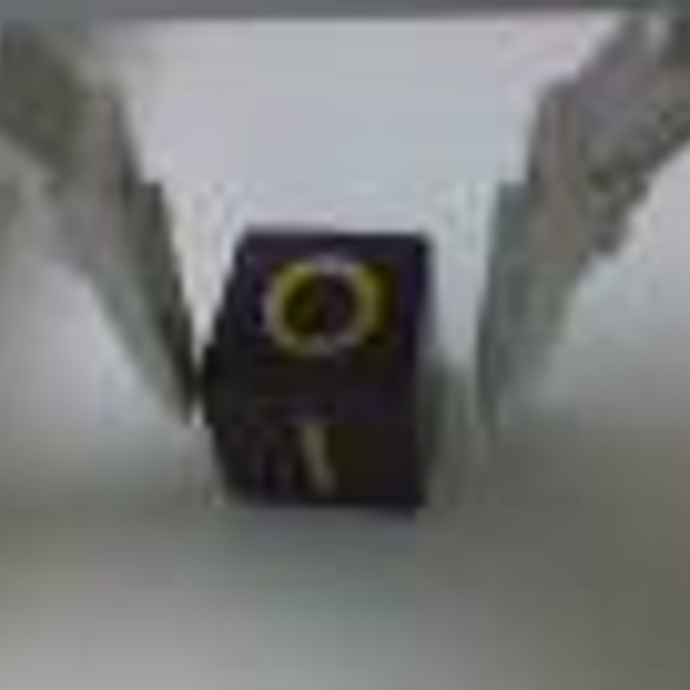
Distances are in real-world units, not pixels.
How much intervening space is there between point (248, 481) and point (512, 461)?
0.05 metres

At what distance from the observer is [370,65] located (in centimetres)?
28.1

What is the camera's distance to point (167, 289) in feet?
0.60

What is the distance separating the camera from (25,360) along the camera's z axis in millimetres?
230

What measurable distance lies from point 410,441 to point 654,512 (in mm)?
48

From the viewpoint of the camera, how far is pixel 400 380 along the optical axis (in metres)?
0.17

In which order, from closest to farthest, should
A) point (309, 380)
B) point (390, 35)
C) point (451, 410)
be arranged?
point (309, 380) < point (451, 410) < point (390, 35)

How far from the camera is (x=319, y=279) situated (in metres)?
0.18

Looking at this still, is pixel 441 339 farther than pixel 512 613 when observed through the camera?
Yes

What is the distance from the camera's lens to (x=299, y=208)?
249 millimetres

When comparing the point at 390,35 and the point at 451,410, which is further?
the point at 390,35

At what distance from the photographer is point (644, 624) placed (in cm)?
17.6

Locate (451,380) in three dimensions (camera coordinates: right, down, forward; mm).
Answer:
(21, 7, 213)

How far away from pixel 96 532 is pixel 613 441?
0.10 meters

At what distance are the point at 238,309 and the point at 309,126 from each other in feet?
0.33

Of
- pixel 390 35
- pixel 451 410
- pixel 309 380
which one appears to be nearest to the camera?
pixel 309 380

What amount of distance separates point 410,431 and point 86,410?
7.8cm

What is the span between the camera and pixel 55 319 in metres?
0.24

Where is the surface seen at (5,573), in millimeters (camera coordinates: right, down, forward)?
(-62, 42, 198)

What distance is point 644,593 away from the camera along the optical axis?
0.18 meters

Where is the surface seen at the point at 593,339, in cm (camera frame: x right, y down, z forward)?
(5.0, -0.1, 21.5)

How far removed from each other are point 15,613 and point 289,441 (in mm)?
60

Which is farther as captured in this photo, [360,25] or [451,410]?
[360,25]
